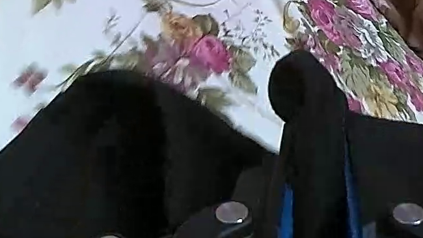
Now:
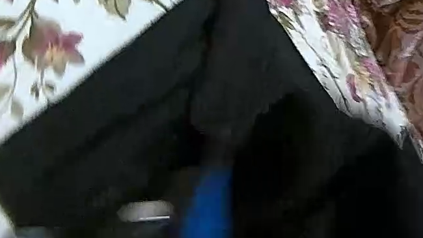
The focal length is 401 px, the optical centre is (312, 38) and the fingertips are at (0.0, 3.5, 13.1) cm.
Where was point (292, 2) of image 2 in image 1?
[232, 57]
